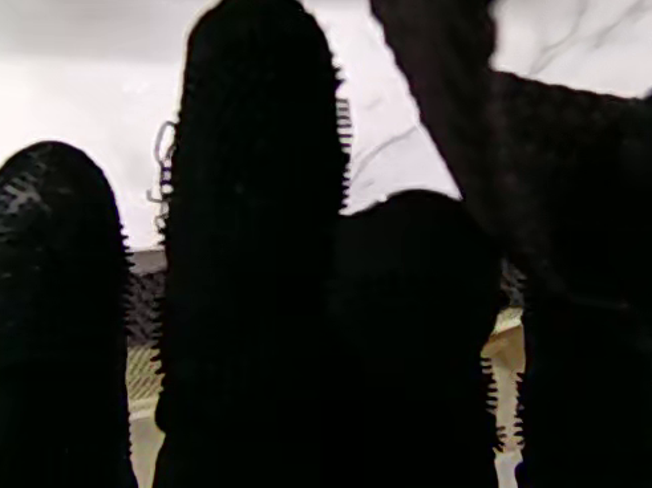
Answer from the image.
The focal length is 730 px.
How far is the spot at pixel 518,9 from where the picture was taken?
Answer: Estimated at 6.4 inches.
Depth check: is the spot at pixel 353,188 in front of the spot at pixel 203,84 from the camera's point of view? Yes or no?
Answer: no
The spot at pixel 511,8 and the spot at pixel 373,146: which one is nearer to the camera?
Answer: The spot at pixel 511,8 is closer.
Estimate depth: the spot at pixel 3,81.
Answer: Roughly 5.8 inches.
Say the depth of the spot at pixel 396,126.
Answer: About 8.2 inches from the camera.
